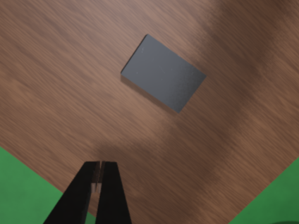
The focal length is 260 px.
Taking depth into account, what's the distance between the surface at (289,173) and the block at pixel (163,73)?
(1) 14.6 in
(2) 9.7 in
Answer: 2
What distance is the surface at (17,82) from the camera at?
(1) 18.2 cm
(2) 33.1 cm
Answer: 2
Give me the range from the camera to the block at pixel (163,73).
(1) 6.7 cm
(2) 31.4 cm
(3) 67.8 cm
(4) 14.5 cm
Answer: 2
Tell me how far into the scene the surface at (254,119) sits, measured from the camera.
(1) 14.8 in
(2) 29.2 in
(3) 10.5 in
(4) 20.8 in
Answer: 1
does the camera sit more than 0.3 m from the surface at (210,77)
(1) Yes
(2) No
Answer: 1
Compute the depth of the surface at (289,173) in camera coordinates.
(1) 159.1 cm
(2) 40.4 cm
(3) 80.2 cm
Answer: 2
